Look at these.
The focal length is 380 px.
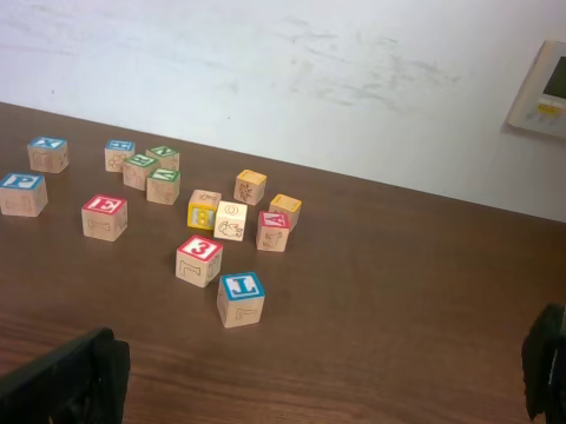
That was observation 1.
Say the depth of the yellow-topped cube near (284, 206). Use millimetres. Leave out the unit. 439
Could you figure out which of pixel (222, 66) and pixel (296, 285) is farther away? pixel (222, 66)
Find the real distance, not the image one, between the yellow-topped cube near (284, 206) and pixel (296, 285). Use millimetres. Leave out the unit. 103
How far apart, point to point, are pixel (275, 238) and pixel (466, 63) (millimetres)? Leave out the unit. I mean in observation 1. 380
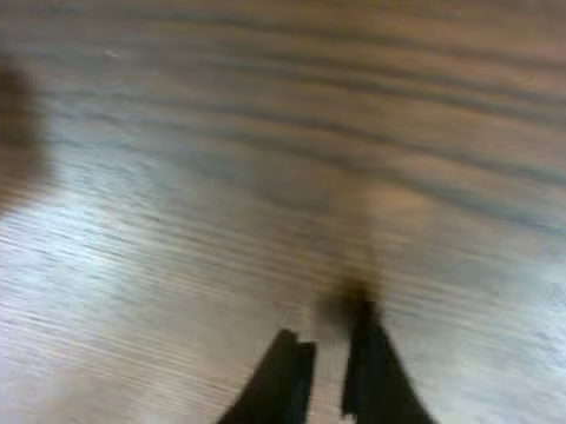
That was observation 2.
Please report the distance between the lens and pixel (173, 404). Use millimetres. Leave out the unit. 127
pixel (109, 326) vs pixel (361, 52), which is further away pixel (109, 326)
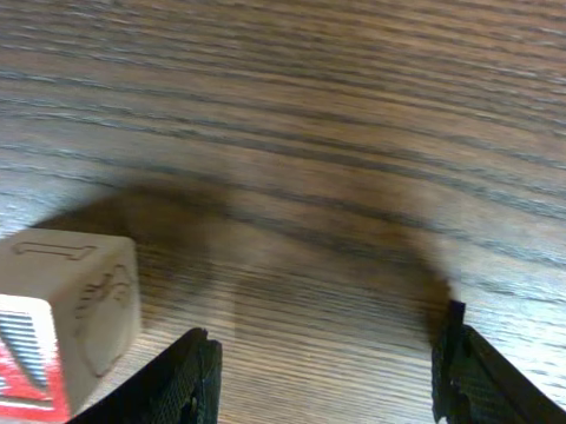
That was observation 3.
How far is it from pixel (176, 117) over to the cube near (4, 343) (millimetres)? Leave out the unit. 57
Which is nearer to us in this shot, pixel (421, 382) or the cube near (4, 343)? cube near (4, 343)
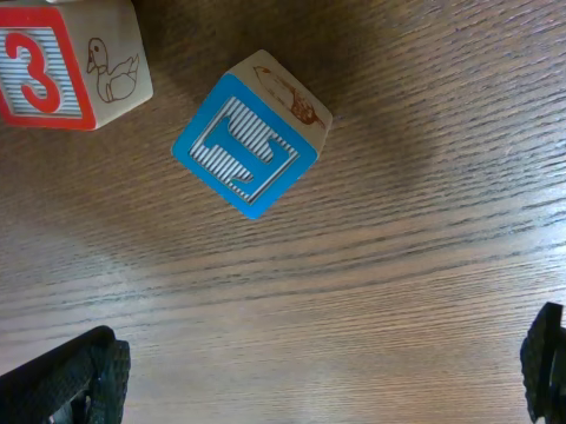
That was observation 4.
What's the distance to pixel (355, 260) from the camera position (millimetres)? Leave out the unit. 149
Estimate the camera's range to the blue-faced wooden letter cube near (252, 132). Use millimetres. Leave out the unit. 95
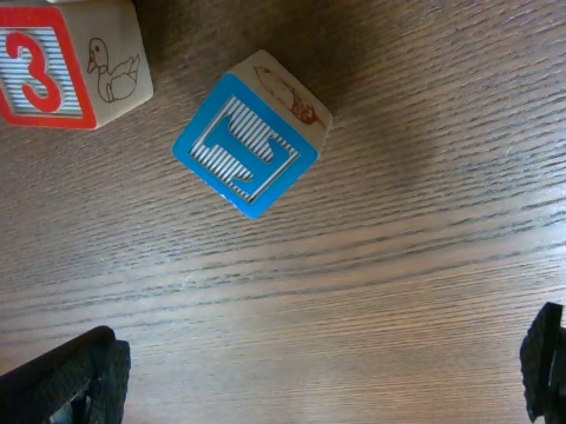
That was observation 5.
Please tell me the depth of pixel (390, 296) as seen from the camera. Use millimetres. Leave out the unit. 155
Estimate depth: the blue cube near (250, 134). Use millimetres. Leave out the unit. 96
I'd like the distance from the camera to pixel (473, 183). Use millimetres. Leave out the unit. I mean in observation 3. 83
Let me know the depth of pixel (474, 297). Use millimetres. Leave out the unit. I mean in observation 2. 85
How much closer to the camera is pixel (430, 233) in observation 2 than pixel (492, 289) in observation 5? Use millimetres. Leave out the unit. 59
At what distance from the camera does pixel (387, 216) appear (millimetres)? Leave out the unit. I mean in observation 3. 88
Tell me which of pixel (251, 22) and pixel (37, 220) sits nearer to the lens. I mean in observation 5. pixel (251, 22)
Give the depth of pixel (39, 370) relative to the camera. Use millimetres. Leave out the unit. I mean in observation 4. 72
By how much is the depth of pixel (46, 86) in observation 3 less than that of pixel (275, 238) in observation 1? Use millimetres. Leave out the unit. 314
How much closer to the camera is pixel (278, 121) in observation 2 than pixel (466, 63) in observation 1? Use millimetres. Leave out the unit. 445
